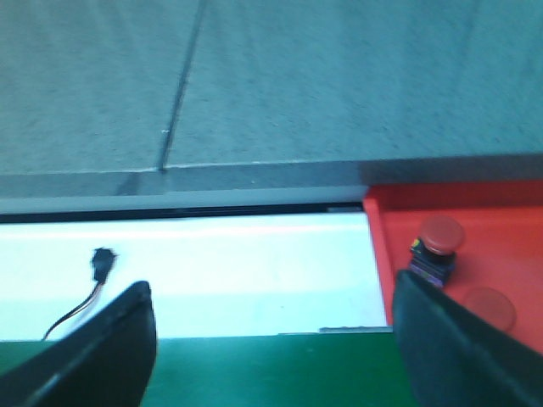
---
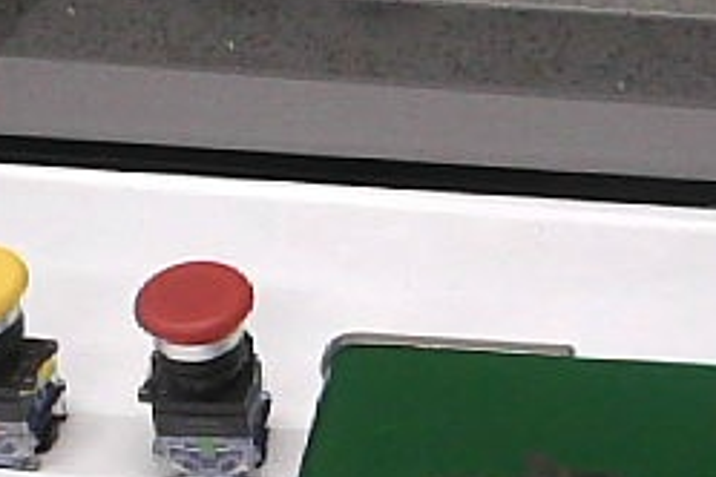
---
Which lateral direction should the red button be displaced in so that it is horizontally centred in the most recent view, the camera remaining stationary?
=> Right
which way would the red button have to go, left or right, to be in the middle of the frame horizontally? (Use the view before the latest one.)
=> Left
